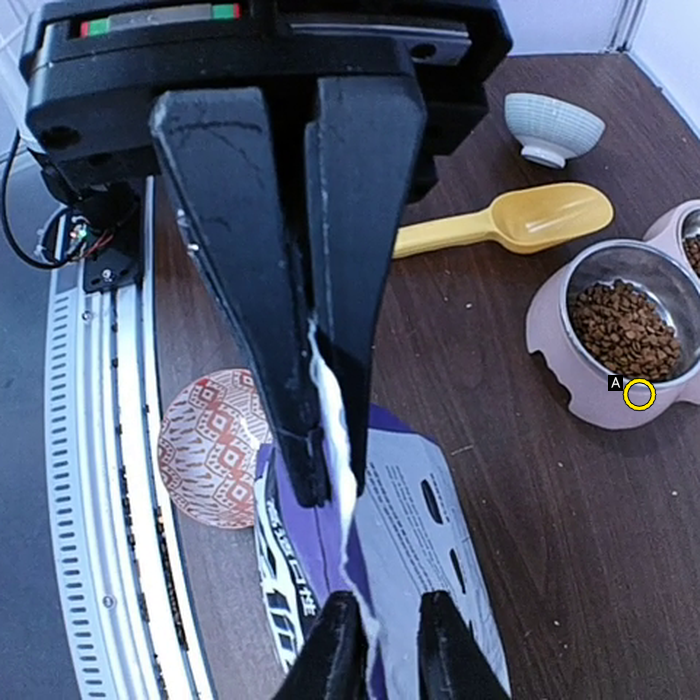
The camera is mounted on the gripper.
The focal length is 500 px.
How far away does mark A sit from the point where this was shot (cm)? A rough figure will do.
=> 35
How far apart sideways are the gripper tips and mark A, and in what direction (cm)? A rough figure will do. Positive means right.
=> +20
